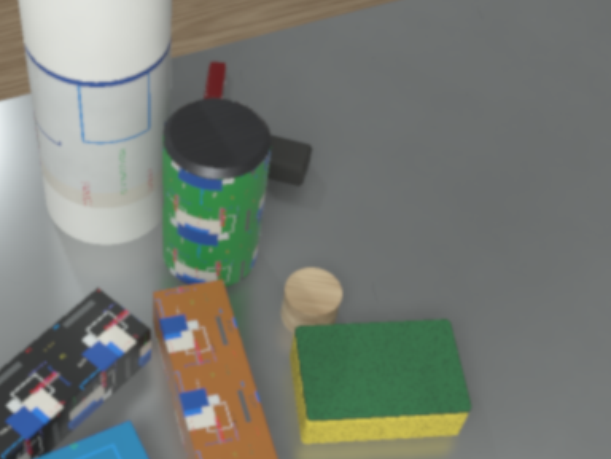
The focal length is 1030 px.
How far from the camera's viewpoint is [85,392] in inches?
23.81

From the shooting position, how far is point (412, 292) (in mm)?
717

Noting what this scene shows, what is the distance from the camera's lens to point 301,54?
0.853 meters

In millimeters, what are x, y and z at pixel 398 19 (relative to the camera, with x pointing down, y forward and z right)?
(-178, 892, 78)

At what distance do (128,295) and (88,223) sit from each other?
56mm

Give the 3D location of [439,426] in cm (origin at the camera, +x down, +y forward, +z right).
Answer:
(12.1, 63.8, 8.2)

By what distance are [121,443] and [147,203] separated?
17.7 centimetres

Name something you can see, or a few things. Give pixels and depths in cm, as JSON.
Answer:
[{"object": "sponge", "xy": [377, 381], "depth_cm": 62.9}, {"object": "plug", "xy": [215, 80], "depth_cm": 80.9}]

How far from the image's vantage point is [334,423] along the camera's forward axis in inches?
24.29

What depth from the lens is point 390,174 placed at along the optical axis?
782 millimetres

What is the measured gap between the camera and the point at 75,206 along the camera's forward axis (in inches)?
26.92

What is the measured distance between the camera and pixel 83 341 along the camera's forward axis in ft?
2.030

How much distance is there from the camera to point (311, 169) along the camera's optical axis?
2.548ft
